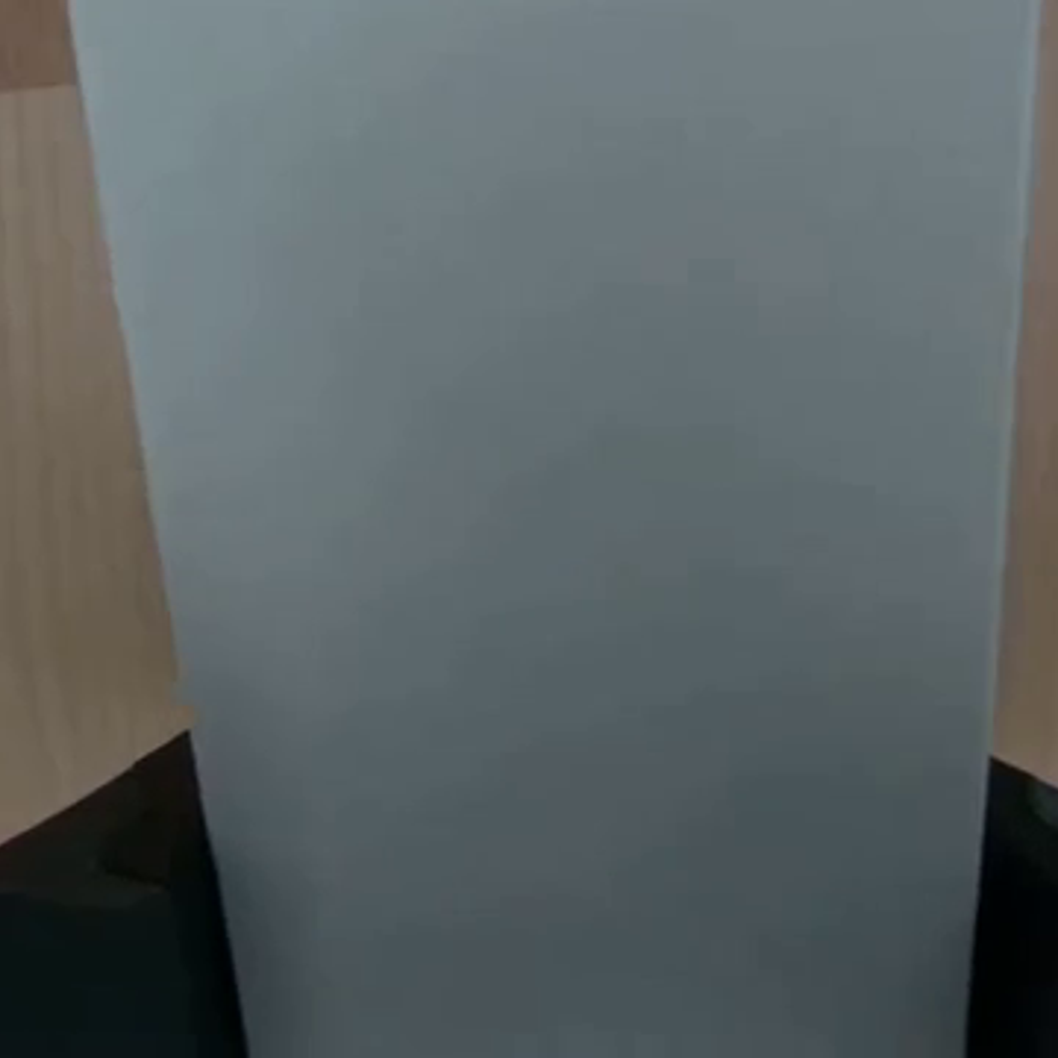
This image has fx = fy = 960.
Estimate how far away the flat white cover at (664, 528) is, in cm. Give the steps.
Actual size ≈ 5.4 cm
Edge pixels: (157, 528), (1003, 528)
Size in pixels = 1003 - 157 = 846 px
Distance = focal length · actual size / size in pixels = 960 · 5.4 / 846 = 6.1 cm
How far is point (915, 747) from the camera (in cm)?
6.3
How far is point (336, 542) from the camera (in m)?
0.06
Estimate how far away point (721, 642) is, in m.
0.06
